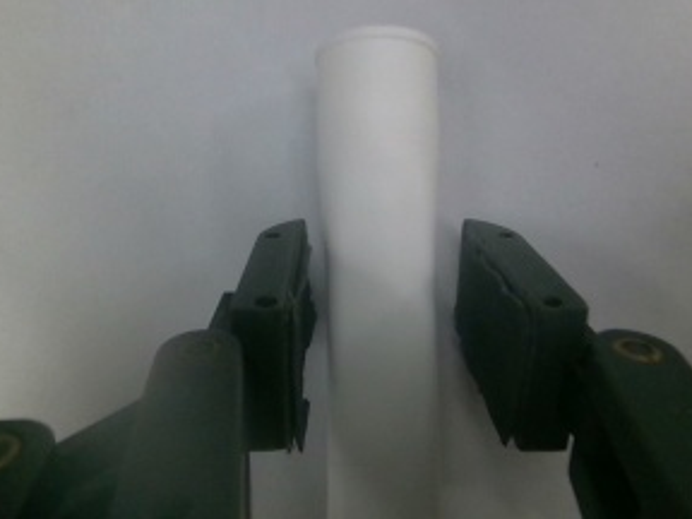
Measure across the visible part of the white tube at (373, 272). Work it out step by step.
Physical size ≈ 1.7 cm
Endpoints: (328, 273), (434, 272)
Size in pixels = √((434 − 328)² + (273 − 272)²) = 106 px
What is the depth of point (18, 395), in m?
0.111
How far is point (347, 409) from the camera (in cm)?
8.2
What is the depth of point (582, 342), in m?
0.068
